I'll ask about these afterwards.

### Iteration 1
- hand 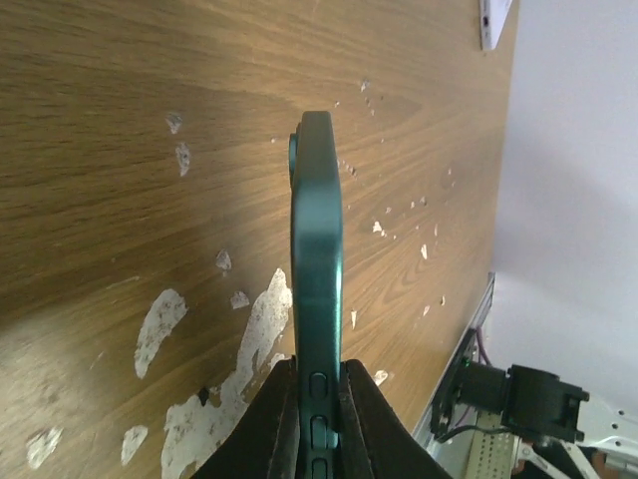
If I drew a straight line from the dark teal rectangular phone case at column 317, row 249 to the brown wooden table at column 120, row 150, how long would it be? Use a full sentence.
Between the dark teal rectangular phone case at column 317, row 249 and the brown wooden table at column 120, row 150, the distance is 6.7 centimetres.
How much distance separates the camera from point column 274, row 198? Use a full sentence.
The estimated depth of point column 274, row 198 from the camera is 15.9 centimetres.
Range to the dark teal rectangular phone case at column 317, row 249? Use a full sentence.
The dark teal rectangular phone case at column 317, row 249 appears at a camera distance of 6.8 centimetres.

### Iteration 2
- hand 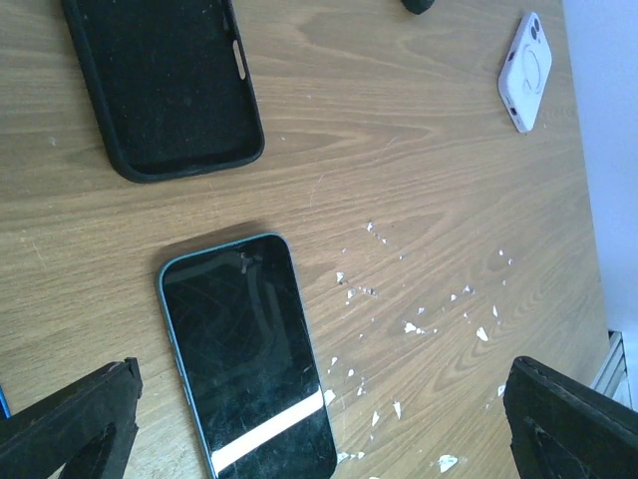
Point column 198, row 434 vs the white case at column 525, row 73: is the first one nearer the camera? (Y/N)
Y.
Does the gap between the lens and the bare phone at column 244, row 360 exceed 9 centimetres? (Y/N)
Y.
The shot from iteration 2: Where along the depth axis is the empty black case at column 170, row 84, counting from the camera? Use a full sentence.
The z-distance from the camera to the empty black case at column 170, row 84 is 18.0 centimetres.
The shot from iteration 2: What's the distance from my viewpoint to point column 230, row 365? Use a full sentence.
Measured from the camera, point column 230, row 365 is 18.9 centimetres away.
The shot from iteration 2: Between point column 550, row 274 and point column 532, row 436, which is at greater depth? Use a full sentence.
Comparing point column 532, row 436 and point column 550, row 274, the more distant object is point column 550, row 274.
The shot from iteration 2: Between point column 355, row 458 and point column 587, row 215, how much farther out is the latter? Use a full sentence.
The depth of point column 587, row 215 exceeds that of point column 355, row 458 by 36.8 centimetres.
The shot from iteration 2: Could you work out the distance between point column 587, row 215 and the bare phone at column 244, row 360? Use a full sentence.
A straight line from point column 587, row 215 to the bare phone at column 244, row 360 would be 64.2 centimetres long.
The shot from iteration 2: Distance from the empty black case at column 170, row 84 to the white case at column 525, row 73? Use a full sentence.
In the real scene, the white case at column 525, row 73 and the empty black case at column 170, row 84 are separated by 42.5 centimetres, point to point.
